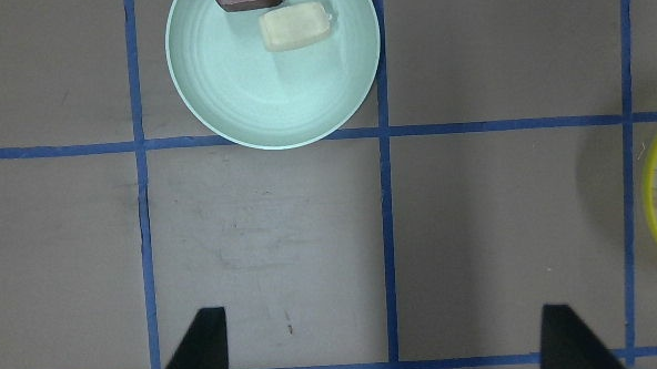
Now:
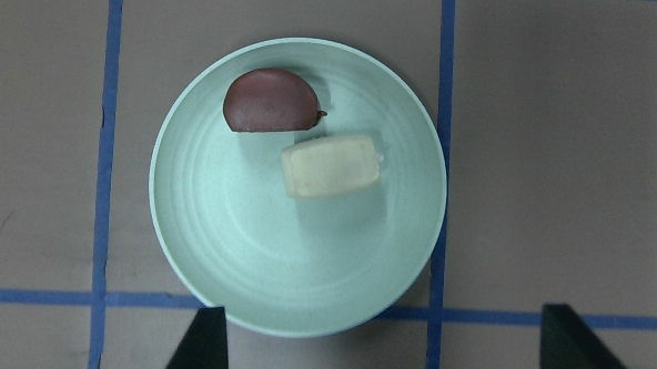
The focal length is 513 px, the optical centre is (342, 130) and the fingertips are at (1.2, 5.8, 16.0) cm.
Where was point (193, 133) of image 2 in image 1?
[193, 16]
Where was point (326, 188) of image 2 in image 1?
[292, 38]
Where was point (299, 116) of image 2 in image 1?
out of view
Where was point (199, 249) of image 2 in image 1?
[208, 100]
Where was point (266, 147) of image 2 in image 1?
[249, 23]
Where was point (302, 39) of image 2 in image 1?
out of view
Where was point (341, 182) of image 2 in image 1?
[302, 33]
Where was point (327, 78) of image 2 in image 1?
out of view
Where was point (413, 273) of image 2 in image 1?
[361, 95]
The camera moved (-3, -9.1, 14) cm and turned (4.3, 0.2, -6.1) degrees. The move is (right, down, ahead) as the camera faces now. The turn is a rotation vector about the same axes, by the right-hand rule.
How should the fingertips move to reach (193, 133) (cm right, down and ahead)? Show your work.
Same point in image 1: (193, 16)
Lens distortion: small
Without the rotation = (193, 16) rotated by (-4.3, -0.2, 6.1) degrees = (204, 41)
Disparity in y = 41 − 133 = -92 px
Pixels from centre = 41 − 130 = -89 px
Depth = (focal length × move down − pixels from centre × move ahead) / disparity = (513 × (-9.1) − (-89) × 14) / (-92) = (-4668.3 − (-1246)) / (-92) = -3422.3 / (-92) = 37.2 cm
Right of the camera = (x − centre x) × depth / focal length = (193 − 342) × 37.2 / 513 = -10.8 cm
Down from the camera = (y − centre y) × depth / focal length = (133 − 130) × 37.2 / 513 = 0.2 cm
Offset = (right, down, depth) − fingertips = (-10.8, 0.2, 37.2) − (1.2, 5.8, 16.0) = (-12.0, -5.6, 21.2) cm
Between the fingers? no
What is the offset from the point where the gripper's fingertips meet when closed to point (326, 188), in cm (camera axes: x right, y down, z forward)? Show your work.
Same point in image 1: (292, 38)
Lens distortion: small
Without the rotation = (292, 38) rotated by (-4.3, -0.2, 6.1) degrees = (299, 72)
Disparity in y = 72 − 188 = -116 px
Pixels from centre = 72 − 130 = -58 px
Depth = (focal length × move down − pixels from centre × move ahead) / disparity = (513 × (-9.1) − (-58) × 14) / (-116) = (-4668.3 − (-812)) / (-116) = -3856.3 / (-116) = 33.2 cm
Right of the camera = (x − centre x) × depth / focal length = (326 − 342) × 33.2 / 513 = -1.0 cm
Down from the camera = (y − centre y) × depth / focal length = (188 − 130) × 33.2 / 513 = 3.8 cm
Offset = (right, down, depth) − fingertips = (-1.0, 3.8, 33.2) − (1.2, 5.8, 16.0) = (-2.2, -2.0, 17.2) cm
Between the fingers? no
